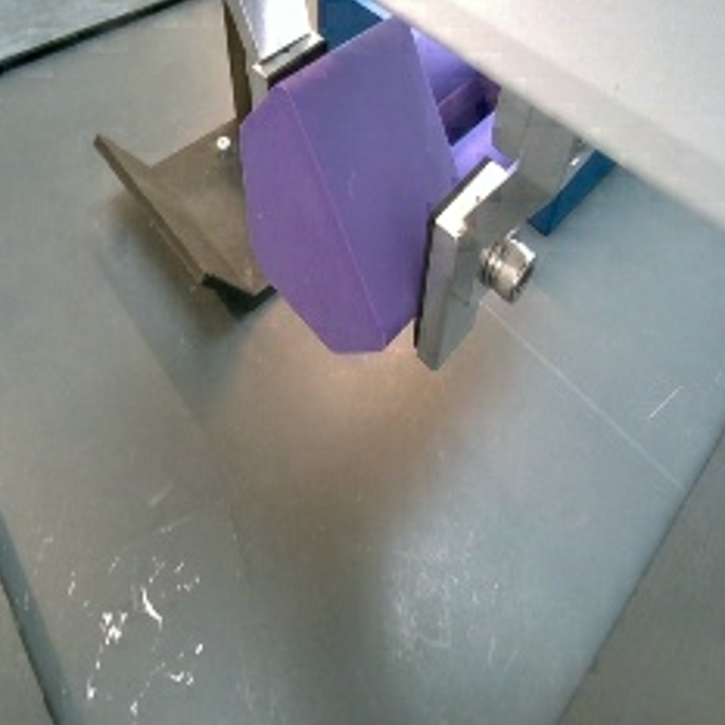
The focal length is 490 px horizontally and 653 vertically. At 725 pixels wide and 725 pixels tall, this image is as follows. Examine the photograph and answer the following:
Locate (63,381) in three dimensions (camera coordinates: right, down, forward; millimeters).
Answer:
(-156, 7, 245)

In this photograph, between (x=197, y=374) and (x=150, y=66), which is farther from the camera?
(x=150, y=66)

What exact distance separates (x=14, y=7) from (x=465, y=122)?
0.413 metres

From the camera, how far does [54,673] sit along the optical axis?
183 mm

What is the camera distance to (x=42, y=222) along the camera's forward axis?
29.9cm

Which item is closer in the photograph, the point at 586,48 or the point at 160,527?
the point at 586,48

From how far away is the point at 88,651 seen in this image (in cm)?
18.7

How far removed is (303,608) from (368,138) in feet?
0.474

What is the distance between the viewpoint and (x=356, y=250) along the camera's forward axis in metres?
0.124

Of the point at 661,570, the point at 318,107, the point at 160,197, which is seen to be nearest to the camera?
the point at 318,107

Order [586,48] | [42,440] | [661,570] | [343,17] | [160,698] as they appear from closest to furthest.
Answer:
[586,48], [160,698], [661,570], [42,440], [343,17]

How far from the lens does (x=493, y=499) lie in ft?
0.752

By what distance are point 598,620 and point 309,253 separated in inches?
6.67

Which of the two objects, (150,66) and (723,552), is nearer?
(723,552)

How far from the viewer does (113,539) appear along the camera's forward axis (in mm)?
209

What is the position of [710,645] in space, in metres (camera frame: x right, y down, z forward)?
(0.120, 0.074, 0.173)

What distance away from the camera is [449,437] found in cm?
24.4

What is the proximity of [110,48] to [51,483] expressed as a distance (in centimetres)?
31.7

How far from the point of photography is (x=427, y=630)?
0.200 metres

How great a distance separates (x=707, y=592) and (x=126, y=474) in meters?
0.245

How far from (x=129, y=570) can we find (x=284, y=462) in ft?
0.247

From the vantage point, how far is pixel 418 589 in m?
0.208

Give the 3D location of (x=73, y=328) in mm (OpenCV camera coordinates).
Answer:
(-161, -14, 262)
